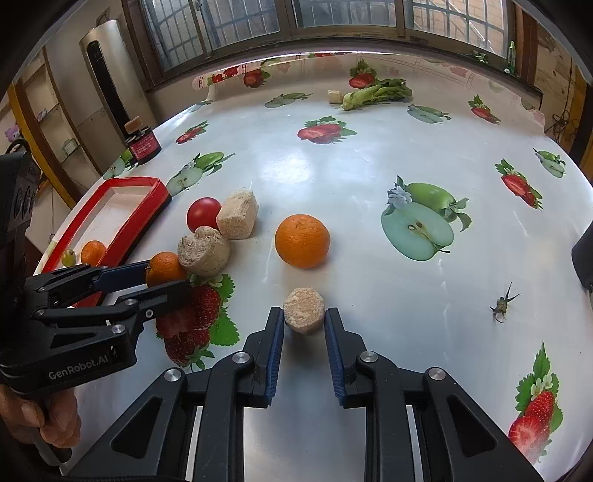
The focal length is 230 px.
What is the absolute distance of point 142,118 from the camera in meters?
1.290

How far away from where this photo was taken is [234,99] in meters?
0.449

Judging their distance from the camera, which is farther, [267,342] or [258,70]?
[258,70]

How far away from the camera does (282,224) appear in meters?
0.147

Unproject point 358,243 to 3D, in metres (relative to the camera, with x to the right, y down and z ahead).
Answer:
(0.040, -0.008, 0.159)

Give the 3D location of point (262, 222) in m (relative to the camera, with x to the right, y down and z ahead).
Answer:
(-0.033, -0.027, 0.184)

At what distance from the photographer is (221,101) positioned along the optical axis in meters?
0.464

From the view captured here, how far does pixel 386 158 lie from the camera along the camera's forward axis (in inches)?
8.42

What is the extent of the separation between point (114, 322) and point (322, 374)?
11.1 cm

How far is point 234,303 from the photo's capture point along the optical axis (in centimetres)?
14.7

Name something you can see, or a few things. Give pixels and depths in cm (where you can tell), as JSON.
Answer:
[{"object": "green grape", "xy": [68, 257]}, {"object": "leafy green vegetable", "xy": [375, 95], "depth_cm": 30.3}]

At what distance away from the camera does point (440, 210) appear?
16.6 cm

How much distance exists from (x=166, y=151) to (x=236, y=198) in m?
0.303

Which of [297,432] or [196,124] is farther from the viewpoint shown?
[196,124]

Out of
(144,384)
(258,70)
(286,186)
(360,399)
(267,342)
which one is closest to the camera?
(360,399)

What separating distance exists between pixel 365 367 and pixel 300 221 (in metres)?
0.095

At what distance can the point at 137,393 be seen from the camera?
0.112 m

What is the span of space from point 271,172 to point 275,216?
0.216 feet
